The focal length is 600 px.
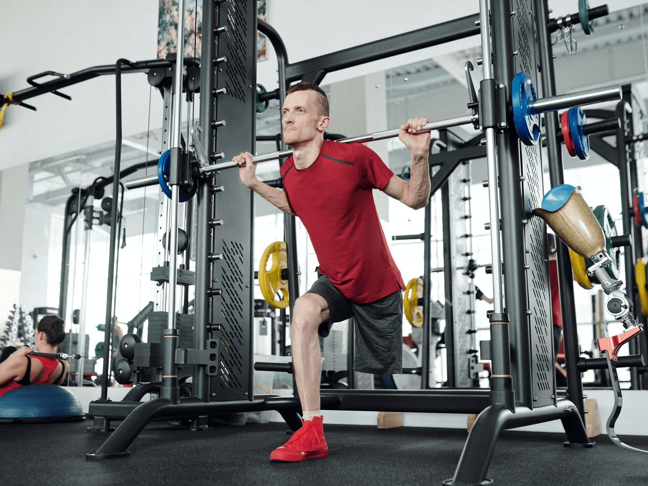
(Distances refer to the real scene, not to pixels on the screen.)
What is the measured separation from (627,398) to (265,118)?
436 cm

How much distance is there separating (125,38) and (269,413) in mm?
3488

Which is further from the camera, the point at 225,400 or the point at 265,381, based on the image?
the point at 265,381

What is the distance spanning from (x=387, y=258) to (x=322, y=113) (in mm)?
586

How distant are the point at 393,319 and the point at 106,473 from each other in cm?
109

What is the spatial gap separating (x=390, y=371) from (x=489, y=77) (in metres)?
1.07

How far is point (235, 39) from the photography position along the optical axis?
2768 mm

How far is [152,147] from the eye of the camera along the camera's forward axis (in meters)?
5.73

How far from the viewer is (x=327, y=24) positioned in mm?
4415

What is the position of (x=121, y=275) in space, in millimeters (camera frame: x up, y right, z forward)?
(-285, -1749, 5192)

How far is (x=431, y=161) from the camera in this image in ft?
13.2

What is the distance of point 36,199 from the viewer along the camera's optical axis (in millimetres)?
6141

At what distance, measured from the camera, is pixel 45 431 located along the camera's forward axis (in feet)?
9.80

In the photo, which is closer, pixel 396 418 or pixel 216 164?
pixel 216 164

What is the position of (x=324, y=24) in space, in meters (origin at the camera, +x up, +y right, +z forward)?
(1.60, 0.00, 4.43)

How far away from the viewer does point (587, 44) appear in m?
4.63

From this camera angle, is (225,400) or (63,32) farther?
(63,32)

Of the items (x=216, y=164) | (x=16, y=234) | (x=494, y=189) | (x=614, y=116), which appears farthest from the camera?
(x=16, y=234)

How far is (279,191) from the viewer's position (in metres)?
2.39

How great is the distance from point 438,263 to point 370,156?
2.91 meters

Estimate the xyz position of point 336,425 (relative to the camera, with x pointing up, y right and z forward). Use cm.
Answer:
(-107, 7, 354)

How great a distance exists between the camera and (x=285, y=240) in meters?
3.22

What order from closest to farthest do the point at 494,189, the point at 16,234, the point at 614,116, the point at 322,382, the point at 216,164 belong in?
the point at 494,189
the point at 216,164
the point at 614,116
the point at 322,382
the point at 16,234
